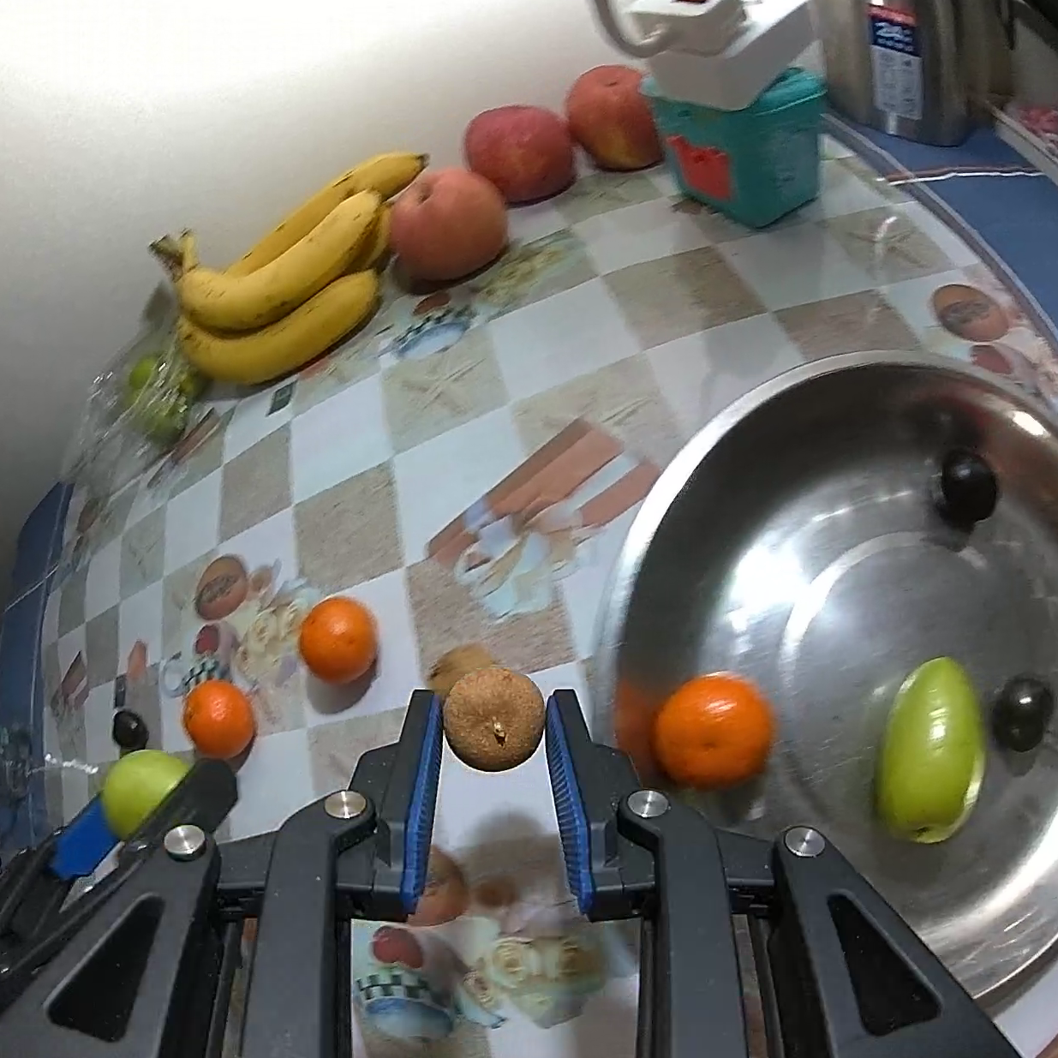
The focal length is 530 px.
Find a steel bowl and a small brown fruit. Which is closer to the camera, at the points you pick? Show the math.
Steel bowl: pixel (797, 552), depth ≈ 16.8 cm
Small brown fruit: pixel (492, 710), depth ≈ 11.6 cm
Depths: 11.6 < 16.8
Closer: small brown fruit
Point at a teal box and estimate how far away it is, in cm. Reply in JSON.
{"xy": [749, 161], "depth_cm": 17.4}
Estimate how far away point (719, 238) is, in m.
0.221
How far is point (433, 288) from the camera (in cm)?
29.6
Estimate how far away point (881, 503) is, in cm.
15.7
